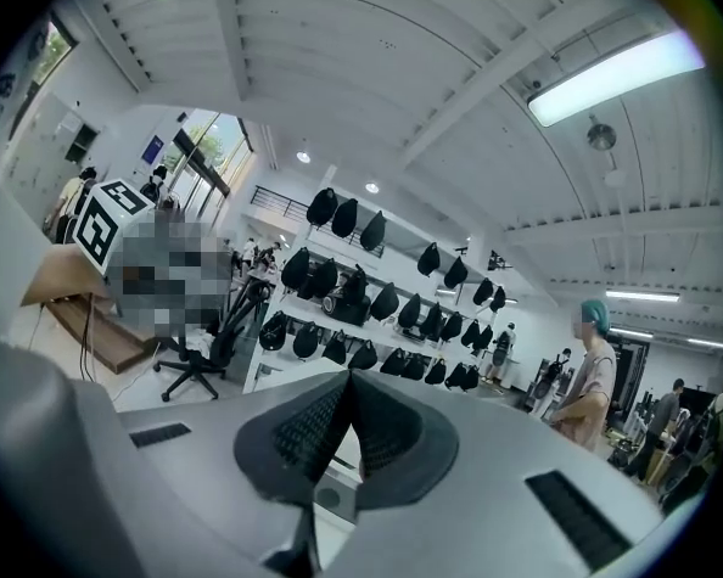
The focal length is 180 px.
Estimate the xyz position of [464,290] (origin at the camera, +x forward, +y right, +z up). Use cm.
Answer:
(226.3, 135.3, -2.4)

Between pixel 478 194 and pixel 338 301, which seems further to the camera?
pixel 478 194

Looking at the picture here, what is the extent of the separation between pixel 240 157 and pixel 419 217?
653.3 cm

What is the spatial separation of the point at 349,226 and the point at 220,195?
6.354 m

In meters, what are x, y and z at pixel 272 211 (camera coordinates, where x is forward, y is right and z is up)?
(6.618, -3.604, 3.134)

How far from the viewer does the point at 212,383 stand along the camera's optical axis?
130.5 centimetres

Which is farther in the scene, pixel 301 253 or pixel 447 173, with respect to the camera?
pixel 447 173

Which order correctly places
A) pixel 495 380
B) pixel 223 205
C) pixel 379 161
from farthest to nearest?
1. pixel 223 205
2. pixel 495 380
3. pixel 379 161

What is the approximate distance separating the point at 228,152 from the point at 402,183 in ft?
19.689

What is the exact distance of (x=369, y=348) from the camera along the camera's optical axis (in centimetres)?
123.4

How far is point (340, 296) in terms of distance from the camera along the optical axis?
1.333 meters

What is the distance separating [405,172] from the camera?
1880mm

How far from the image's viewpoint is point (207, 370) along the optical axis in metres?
1.308

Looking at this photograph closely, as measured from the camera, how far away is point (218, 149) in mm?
3737

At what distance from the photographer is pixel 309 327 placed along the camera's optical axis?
3.701 ft

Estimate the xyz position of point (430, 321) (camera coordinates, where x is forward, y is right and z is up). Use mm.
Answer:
(1406, 543, -261)

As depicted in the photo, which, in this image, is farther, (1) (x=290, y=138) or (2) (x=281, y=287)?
(1) (x=290, y=138)

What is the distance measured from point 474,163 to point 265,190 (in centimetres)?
757.1

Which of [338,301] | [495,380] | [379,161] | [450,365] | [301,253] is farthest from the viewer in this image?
[495,380]

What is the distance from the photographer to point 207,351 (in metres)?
1.080

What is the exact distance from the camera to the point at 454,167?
1.722m

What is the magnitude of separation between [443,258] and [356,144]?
5.324 ft

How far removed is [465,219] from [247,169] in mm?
7106
